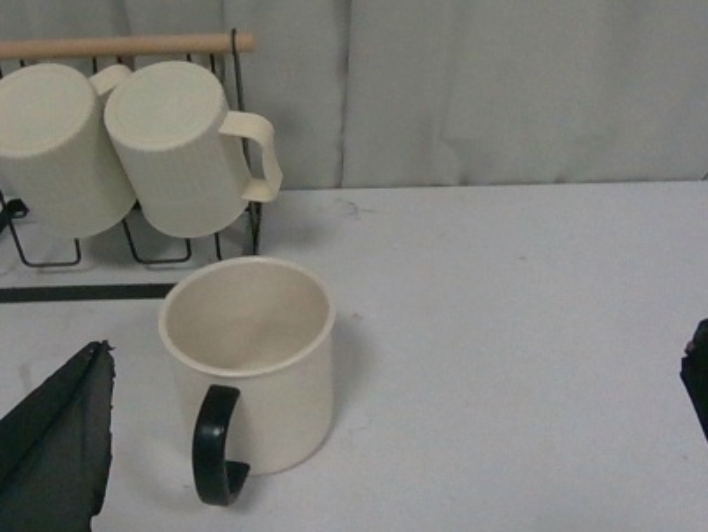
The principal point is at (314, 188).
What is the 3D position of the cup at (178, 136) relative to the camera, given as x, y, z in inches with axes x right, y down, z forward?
[-3.2, -1.2, 16.4]

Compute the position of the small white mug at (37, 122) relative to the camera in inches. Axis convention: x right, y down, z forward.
[-6.6, -1.6, 16.6]

